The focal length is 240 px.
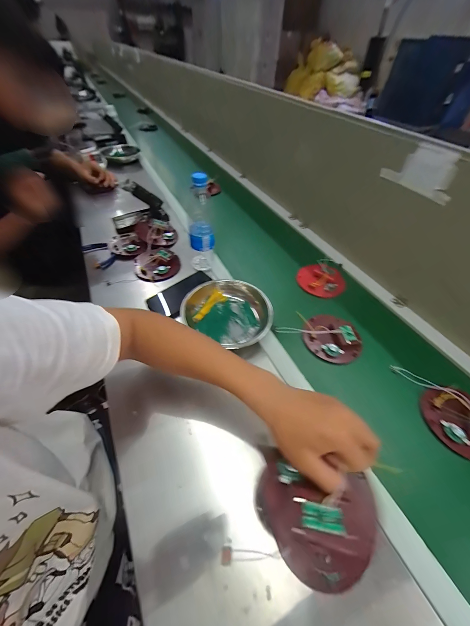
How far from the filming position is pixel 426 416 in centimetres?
41.7

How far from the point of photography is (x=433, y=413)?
0.413 m

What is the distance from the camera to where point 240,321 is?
0.525 meters

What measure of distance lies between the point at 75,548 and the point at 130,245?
0.628m

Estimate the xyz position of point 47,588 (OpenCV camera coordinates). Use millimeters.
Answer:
(-229, 337, 291)

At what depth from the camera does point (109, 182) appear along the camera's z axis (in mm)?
956

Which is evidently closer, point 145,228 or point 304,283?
point 304,283

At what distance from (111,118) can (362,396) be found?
6.482 feet

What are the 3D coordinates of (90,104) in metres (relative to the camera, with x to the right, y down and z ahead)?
(-1.195, -1.720, 1.965)

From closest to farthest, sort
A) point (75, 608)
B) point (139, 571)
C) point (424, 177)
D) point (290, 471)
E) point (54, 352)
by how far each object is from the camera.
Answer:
1. point (54, 352)
2. point (290, 471)
3. point (75, 608)
4. point (424, 177)
5. point (139, 571)

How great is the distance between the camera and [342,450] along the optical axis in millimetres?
246

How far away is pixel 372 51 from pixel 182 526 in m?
1.823

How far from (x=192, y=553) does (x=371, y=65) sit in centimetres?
183.2

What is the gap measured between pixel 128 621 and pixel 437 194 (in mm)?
884

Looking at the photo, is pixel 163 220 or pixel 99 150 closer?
pixel 163 220

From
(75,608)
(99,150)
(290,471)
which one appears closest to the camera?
(290,471)

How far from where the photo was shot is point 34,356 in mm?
200

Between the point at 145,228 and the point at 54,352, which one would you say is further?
the point at 145,228

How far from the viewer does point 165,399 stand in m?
0.526

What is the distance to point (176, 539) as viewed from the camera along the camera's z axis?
0.652 m

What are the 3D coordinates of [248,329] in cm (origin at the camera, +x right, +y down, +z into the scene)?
(2.8, 3.5, 51.6)

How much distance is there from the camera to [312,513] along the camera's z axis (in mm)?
237

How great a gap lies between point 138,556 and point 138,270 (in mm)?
757
